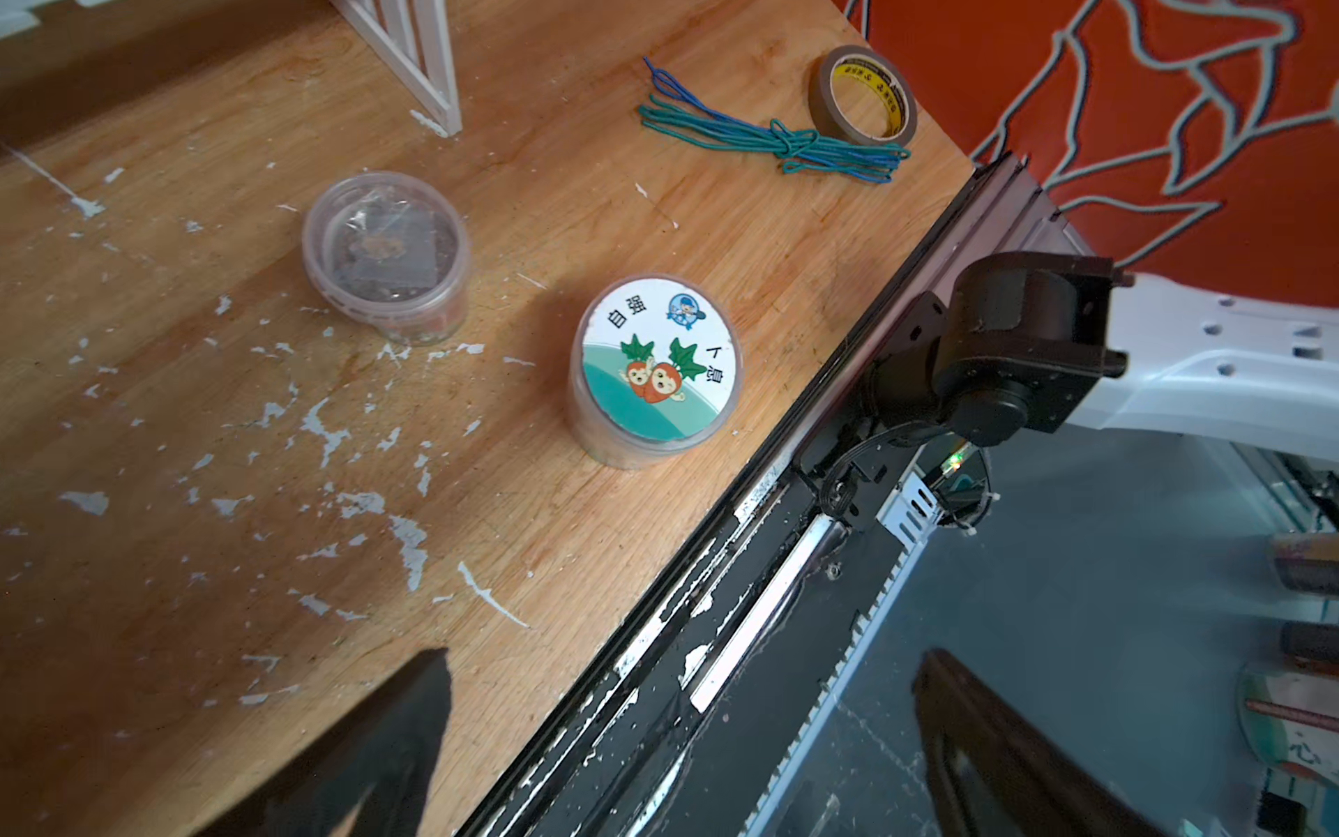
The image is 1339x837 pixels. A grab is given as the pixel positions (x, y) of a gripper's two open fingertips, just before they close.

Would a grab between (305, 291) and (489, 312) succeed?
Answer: Yes

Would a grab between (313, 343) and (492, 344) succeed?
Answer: No

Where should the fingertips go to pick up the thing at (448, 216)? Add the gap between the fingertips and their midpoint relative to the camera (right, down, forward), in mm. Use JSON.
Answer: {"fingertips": [[308, 309], [486, 246]], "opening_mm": 90, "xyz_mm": [-143, -63, 244]}

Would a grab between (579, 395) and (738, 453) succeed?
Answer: No

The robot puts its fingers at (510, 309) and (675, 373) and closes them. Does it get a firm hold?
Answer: No

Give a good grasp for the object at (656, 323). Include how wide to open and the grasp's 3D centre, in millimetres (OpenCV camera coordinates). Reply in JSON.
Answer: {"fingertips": [[550, 391], [712, 455]], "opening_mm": 90, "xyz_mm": [-22, 9, 242]}

